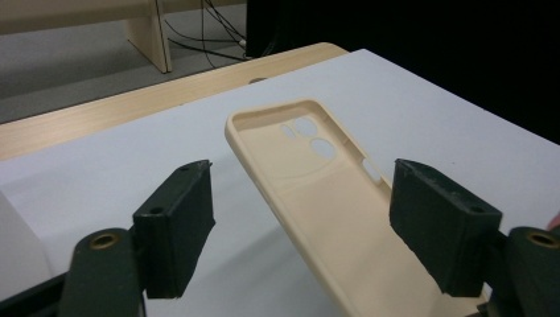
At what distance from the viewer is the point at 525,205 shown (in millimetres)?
321

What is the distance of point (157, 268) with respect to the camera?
0.069 m

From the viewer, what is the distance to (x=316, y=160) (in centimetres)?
19.7

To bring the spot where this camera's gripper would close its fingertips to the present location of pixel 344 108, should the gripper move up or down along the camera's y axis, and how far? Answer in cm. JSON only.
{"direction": "up", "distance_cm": 8.0}

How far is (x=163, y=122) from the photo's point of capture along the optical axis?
352 mm

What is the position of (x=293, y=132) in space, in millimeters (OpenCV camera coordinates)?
(10, -19, 206)

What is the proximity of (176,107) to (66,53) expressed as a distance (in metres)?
1.915

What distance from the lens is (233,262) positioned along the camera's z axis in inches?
9.31

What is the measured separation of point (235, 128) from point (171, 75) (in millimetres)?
1667

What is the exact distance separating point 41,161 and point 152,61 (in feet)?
5.514

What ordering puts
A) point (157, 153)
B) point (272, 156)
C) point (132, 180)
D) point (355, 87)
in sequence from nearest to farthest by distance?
point (272, 156), point (132, 180), point (157, 153), point (355, 87)

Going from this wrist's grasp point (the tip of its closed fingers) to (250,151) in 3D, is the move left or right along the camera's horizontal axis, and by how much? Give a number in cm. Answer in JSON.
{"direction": "left", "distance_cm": 2.9}

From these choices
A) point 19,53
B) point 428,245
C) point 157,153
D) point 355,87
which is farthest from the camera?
point 19,53

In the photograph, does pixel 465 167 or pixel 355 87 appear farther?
pixel 355 87

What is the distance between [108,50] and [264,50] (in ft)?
3.556

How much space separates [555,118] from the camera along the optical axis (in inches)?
33.09

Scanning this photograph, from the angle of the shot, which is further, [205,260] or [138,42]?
[138,42]

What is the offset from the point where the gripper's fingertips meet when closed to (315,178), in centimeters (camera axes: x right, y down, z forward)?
(1.3, 0.5, 7.3)

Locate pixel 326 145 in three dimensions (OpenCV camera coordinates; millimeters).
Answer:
(34, -9, 208)

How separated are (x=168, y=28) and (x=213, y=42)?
366mm

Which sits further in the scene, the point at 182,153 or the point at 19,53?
the point at 19,53

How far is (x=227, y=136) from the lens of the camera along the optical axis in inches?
7.09

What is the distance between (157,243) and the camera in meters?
0.067

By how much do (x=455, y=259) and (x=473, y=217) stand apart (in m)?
0.012

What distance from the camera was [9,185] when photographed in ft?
0.854

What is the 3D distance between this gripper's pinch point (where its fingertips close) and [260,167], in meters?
0.069

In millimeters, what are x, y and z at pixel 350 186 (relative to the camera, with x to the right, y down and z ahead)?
(47, 19, 191)
